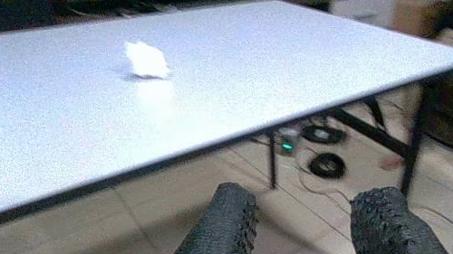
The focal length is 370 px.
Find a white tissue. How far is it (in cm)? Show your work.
Position in the image: (149, 62)
Opposite edges: (130, 60), (165, 60)
Size in the image = 165 - 130 = 35 px
Actual size ≈ 5.2 cm
Distance = focal length · actual size / size in the image = 370 · 5.2 / 35 = 55.0 cm
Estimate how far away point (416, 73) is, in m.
0.58
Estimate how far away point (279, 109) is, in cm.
47.2
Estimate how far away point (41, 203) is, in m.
0.34
